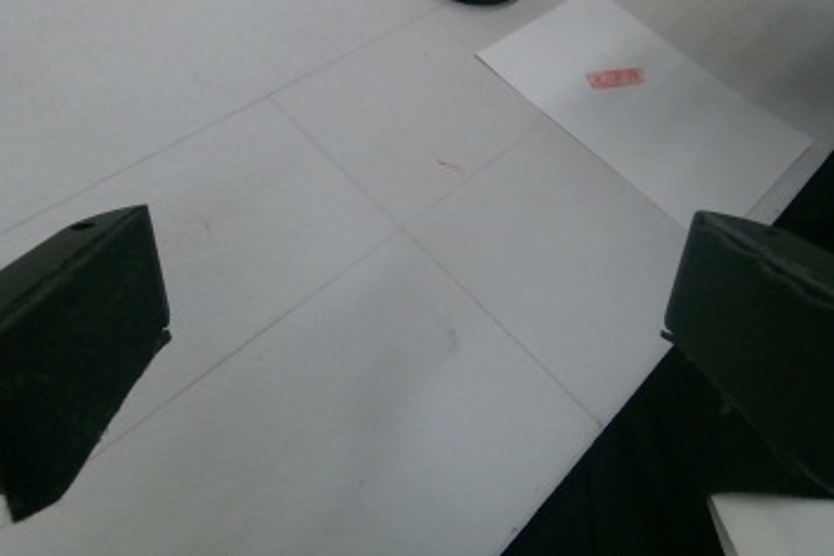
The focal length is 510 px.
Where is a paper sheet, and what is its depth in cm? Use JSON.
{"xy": [663, 121], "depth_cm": 26.3}
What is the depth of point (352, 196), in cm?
21.7
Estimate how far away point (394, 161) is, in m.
0.23
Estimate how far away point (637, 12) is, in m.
0.30
